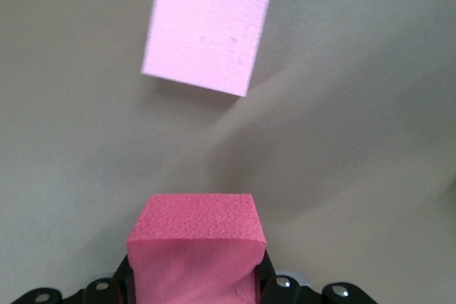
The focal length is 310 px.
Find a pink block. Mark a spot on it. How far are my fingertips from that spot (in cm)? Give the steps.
Where the fingertips would meet: at (198, 254), depth ~ 16.4 cm
Pink block: at (209, 14), depth ~ 16.6 cm
Forward = object depth - fingertip depth = 16.6 - 16.4 = 0.2 cm
Right of the fingertips ~ 0.6 cm
Down from the fingertips ~ -12.8 cm
Total distance = sqrt(forward**2 + right**2 + down**2) = sqrt(0.2**2 + 0.6**2 + (-12.8)**2) = 12.8 cm
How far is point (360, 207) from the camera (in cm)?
24.2
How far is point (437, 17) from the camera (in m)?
0.217
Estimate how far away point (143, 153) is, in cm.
24.2
